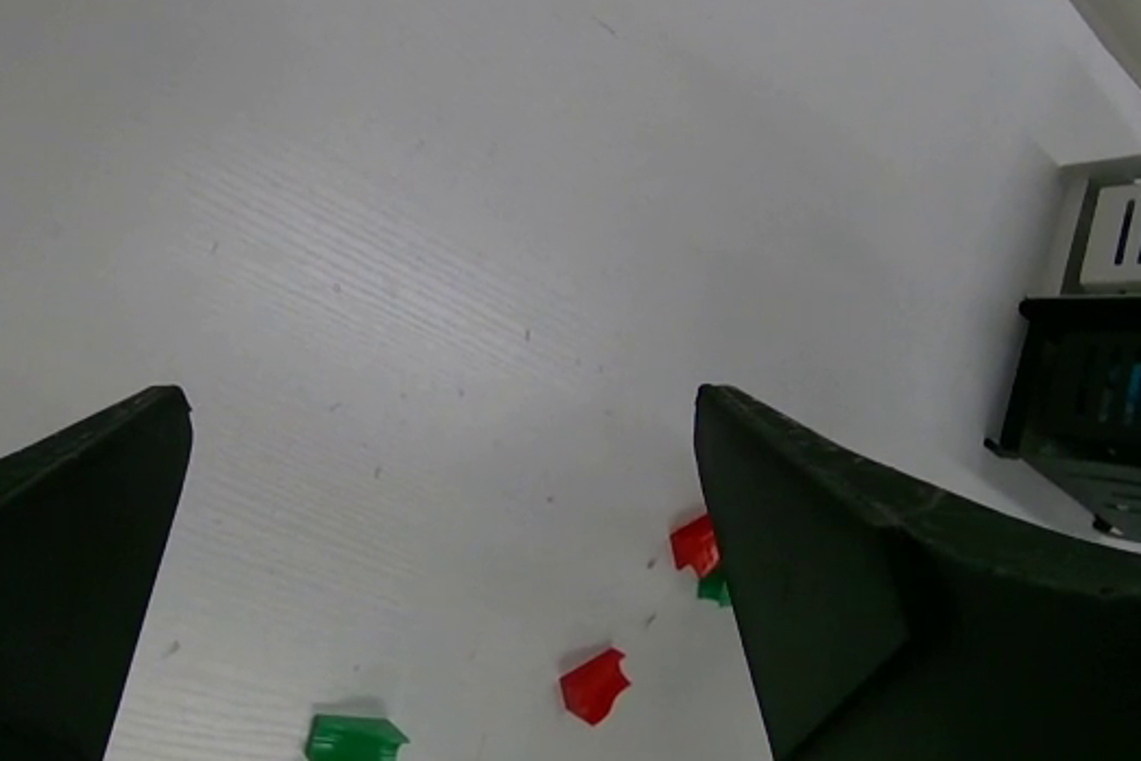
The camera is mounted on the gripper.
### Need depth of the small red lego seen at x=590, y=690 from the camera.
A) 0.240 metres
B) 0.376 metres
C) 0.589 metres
B)

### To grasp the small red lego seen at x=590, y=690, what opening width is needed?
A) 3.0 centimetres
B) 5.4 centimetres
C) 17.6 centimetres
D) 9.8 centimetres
A)

